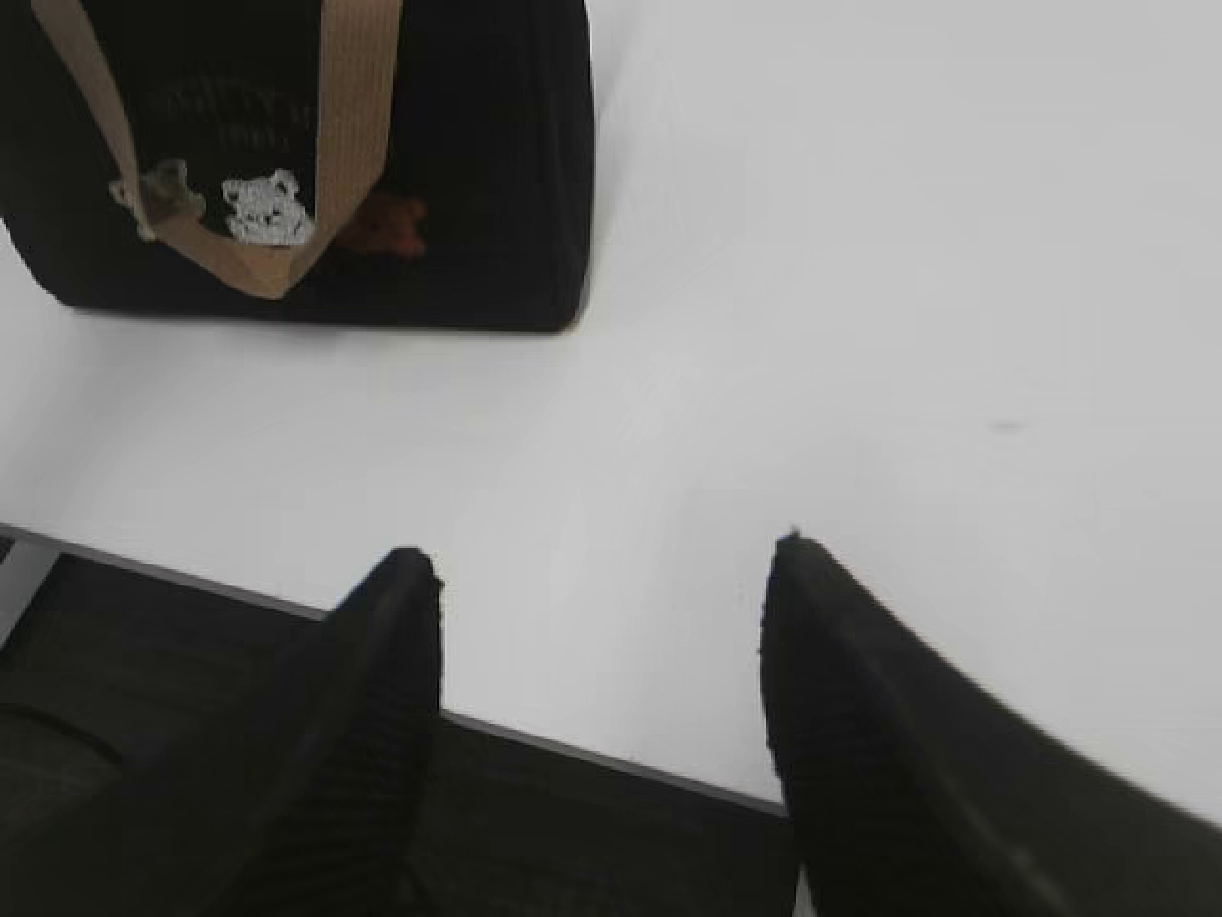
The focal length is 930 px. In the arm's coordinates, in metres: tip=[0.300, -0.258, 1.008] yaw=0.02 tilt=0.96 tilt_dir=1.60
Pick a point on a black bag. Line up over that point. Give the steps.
Black bag: pixel (461, 151)
Spot straight below the gripper: (609, 846)
Offset right in the picture: about -0.052 m
Offset up in the picture: about 0.232 m
Picture right, in the arm's axes = (cos(yaw), sin(yaw)) = (cos(0.02), sin(0.02)) = (1.000, 0.020)
Picture up, in the arm's axes = (-sin(yaw), cos(yaw)) = (-0.020, 1.000)
Move = offset right * picture right + offset up * picture up = -0.052 * (1.000, 0.020) + 0.232 * (-0.020, 1.000) = (-0.057, 0.231) m
Goal = tip + move = (0.300, -0.258) + (-0.057, 0.231) = (0.243, -0.027) m
Distance to move = sqrt((-0.057)^2 + 0.231^2) = 0.238 m
Lined up before the move (within 0.02 m)? 0.238 >= 0.02, so no
